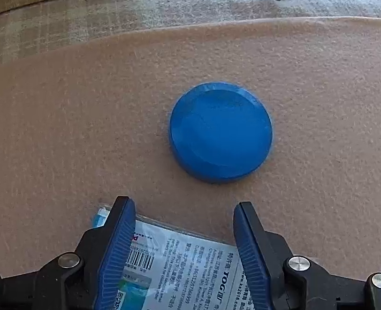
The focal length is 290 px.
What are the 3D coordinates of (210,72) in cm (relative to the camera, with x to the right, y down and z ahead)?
(1.2, -4.6, 15.9)

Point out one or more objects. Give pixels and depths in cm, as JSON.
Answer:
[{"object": "round blue lid", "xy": [220, 139], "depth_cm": 13.3}, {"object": "flat white printed packet", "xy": [183, 284], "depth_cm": 11.6}]

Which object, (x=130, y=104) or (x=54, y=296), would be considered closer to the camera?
(x=54, y=296)

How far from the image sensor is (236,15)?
17.7cm

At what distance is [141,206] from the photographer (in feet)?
0.43

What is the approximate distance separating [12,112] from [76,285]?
0.11 m

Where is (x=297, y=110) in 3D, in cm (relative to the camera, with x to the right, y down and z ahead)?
(6.1, -2.5, 15.7)

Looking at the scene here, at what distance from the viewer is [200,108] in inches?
5.39

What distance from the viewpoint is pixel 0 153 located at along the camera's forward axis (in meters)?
0.13

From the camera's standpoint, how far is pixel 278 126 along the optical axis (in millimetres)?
152

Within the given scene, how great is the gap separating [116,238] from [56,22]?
149mm

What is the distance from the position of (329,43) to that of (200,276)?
0.563ft

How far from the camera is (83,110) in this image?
0.476ft

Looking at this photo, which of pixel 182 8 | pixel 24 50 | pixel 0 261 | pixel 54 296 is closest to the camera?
pixel 54 296

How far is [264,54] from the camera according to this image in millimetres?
168

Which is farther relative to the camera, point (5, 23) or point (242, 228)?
point (5, 23)

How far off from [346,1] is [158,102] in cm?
19.3

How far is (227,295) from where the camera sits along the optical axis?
11.6 centimetres
